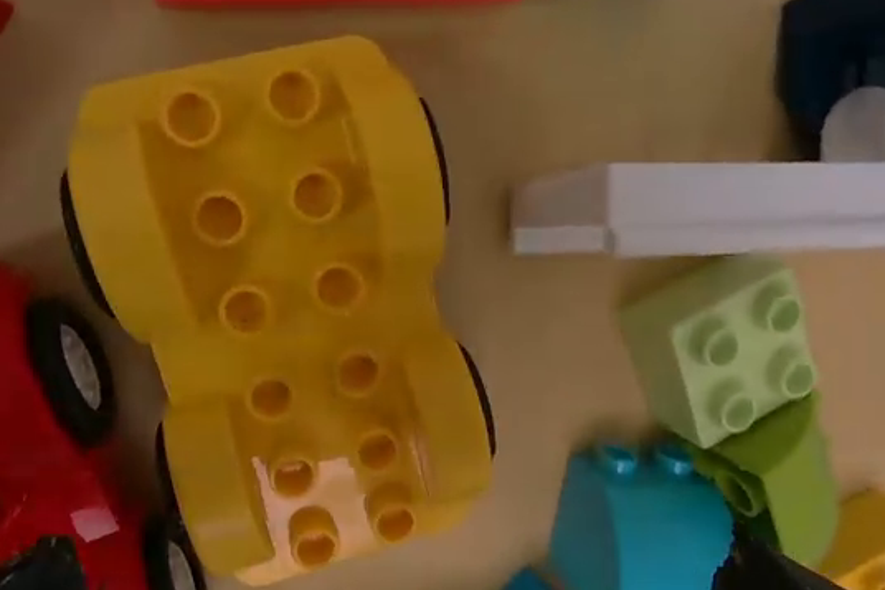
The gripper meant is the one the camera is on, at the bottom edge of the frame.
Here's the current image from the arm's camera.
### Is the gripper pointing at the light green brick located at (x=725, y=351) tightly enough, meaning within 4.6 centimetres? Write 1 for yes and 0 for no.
0

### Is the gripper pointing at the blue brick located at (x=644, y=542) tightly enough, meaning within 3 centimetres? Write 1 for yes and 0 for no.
0

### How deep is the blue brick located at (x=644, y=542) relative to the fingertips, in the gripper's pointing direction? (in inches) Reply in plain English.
The fingertips would draw even with the blue brick located at (x=644, y=542) after a forward move of 1.6 inches.

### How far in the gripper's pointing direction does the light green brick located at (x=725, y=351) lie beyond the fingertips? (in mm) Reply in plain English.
Projected onto the approach axis, the distance from the fingertips to the light green brick located at (x=725, y=351) comes to 56 millimetres.

